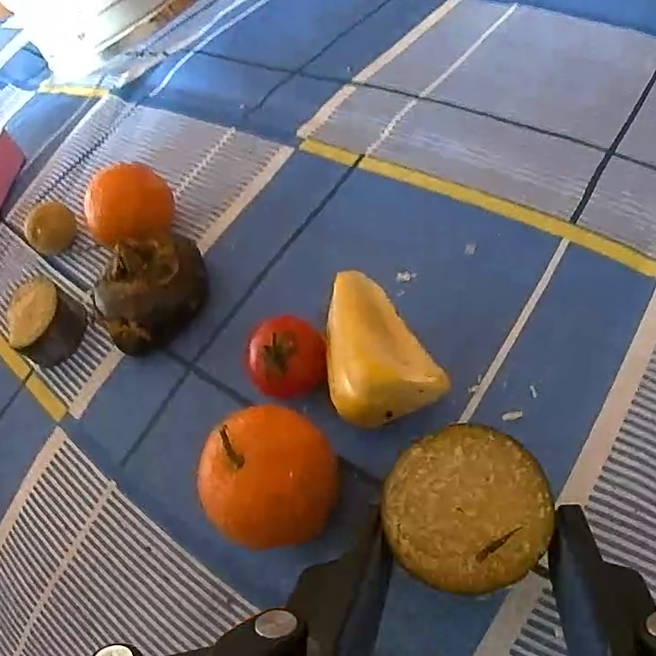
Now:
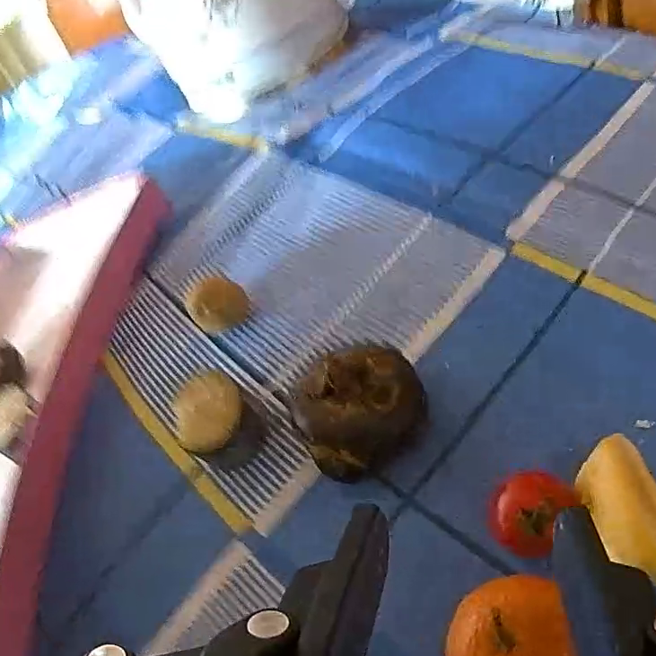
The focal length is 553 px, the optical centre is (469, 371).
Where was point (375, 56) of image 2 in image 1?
[214, 4]
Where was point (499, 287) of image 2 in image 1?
[284, 178]
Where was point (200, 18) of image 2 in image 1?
out of view
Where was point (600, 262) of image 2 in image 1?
[378, 146]
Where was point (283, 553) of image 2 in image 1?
[89, 430]
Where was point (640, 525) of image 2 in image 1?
[364, 343]
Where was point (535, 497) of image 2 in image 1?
[279, 335]
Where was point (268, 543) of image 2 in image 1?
[79, 424]
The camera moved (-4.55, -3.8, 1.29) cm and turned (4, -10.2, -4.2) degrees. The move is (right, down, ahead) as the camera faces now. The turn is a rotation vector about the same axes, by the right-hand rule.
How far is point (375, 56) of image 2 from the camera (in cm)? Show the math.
In image 1: (214, 4)
Lens distortion: too large to triangulate
Depth ≈ 36.3 cm
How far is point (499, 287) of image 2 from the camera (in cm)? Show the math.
In image 1: (284, 178)
Lens distortion: too large to triangulate
Depth ≈ 22.2 cm
